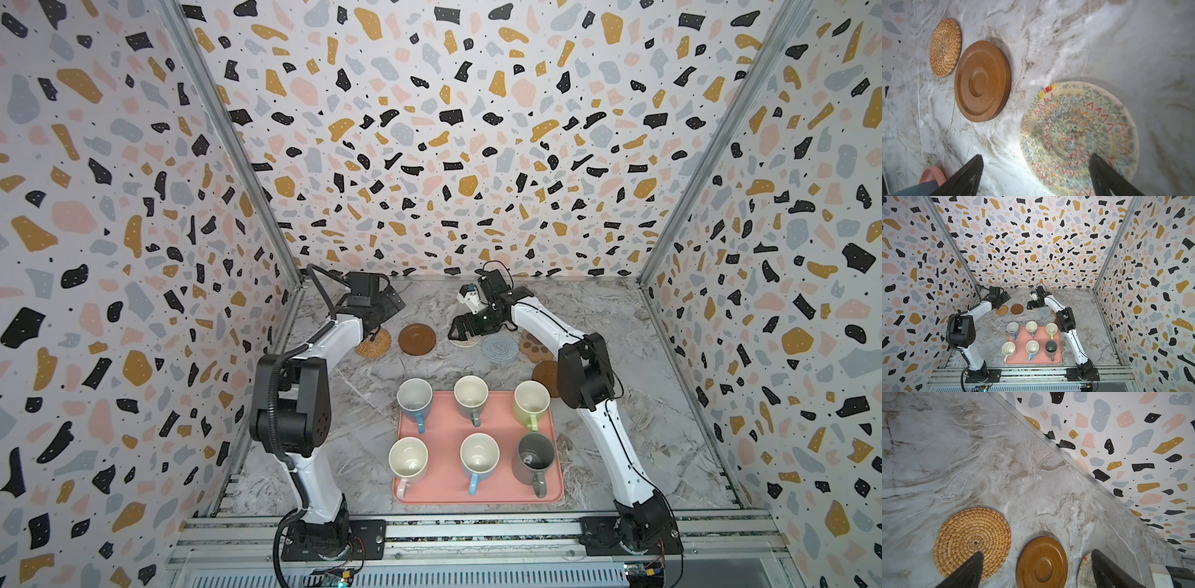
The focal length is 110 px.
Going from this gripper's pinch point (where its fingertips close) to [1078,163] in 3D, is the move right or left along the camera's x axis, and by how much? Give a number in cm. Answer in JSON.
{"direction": "right", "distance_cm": 3.9}

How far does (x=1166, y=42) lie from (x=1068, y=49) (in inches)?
2.85

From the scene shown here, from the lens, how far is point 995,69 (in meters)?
0.14

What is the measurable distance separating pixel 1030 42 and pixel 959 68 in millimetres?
126

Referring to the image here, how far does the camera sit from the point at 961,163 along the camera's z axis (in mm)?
184

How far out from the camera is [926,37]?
257mm

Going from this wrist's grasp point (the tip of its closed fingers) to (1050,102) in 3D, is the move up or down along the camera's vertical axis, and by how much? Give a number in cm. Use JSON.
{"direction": "up", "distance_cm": 4.5}

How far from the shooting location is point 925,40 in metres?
0.26

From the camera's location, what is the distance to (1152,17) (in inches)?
3.43

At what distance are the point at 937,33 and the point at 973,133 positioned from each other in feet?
0.69

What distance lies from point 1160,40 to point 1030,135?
13.4 centimetres

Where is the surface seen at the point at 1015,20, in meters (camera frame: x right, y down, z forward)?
(-0.028, -0.095, 0.146)

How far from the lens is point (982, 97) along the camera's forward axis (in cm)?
15.5

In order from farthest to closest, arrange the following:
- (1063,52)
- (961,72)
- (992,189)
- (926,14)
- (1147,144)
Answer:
1. (926,14)
2. (961,72)
3. (992,189)
4. (1063,52)
5. (1147,144)

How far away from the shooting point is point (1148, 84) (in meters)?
0.09

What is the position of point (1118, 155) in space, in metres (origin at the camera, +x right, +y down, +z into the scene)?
(0.063, 0.042, 0.085)

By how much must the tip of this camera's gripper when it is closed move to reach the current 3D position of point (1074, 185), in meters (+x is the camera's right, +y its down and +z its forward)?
(0.035, 0.024, 0.005)

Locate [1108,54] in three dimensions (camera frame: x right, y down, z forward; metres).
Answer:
(0.065, -0.036, 0.099)

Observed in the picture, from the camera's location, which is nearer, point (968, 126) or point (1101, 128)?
point (1101, 128)

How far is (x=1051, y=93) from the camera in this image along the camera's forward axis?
109 mm

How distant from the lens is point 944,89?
216mm

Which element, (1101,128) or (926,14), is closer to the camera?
(1101,128)

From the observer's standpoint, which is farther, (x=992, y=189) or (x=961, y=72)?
(x=961, y=72)

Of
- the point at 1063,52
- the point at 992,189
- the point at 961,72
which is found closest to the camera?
the point at 1063,52

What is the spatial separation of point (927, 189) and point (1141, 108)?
326mm

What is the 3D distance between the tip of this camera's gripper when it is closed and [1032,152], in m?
0.02

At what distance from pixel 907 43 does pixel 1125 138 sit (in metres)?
0.52
